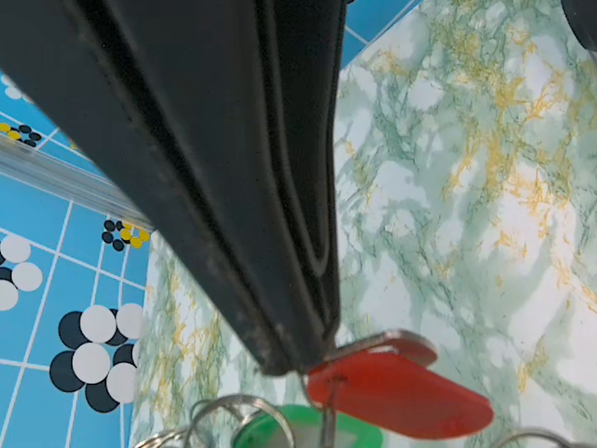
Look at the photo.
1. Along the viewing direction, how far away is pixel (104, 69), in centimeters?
around 6.6 centimeters
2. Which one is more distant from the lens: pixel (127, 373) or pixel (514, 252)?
pixel (127, 373)
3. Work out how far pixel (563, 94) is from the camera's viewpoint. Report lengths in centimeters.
around 45.0 centimeters
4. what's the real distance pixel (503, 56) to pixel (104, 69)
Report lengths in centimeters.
around 51.0 centimeters
